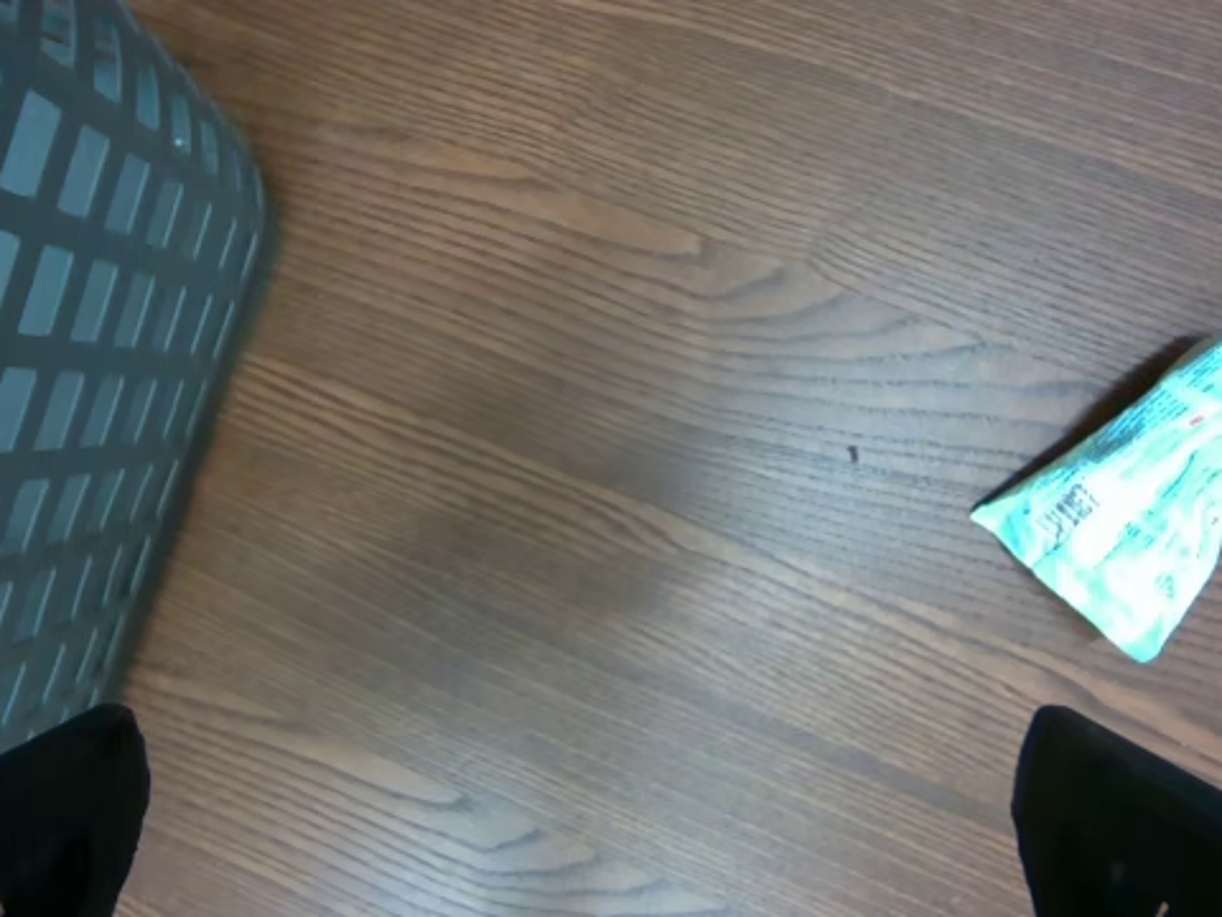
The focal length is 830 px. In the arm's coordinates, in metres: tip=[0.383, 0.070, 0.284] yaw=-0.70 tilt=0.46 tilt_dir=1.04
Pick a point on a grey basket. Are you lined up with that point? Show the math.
Grey basket: pixel (11, 212)
Where the gripper would land: (616, 531)
Gap right in the picture ≈ -0.157 m
Gap up in the picture ≈ 0.098 m
Picture right, in the arm's axes = (cos(yaw), sin(yaw)) = (cos(-0.70), sin(-0.70)) = (0.765, -0.644)
Picture up, in the arm's axes = (-sin(yaw), cos(yaw)) = (0.644, 0.765)
Move = gap right × picture right + gap up × picture up = -0.157 × (0.765, -0.644) + 0.098 × (0.644, 0.765) = (-0.057, 0.176) m
New position = tip + move = (0.383, 0.070) + (-0.057, 0.176) = (0.326, 0.246) m
Length of the move = √((-0.057)² + 0.176²) = 0.185 m
Lined up (within 0.02 m)? 0.185 ≥ 0.02, so no
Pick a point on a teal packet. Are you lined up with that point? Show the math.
Teal packet: pixel (1113, 520)
Where the gripper would land: (616, 531)
Gap right in the picture ≈ 0.206 m
Gap up in the picture ≈ 0.010 m
Picture right, in the arm's axes = (cos(yaw), sin(yaw)) = (cos(-0.70), sin(-0.70)) = (0.765, -0.644)
Picture up, in the arm's axes = (-sin(yaw), cos(yaw)) = (0.644, 0.765)
Move = gap right × picture right + gap up × picture up = 0.206 × (0.765, -0.644) + 0.010 × (0.644, 0.765) = (0.164, -0.125) m
New position = tip + move = (0.383, 0.070) + (0.164, -0.125) = (0.547, -0.055) m
Length of the move = √(0.164² + (-0.125)²) = 0.206 m
Lined up (within 0.02 m)? 0.206 ≥ 0.02, so no
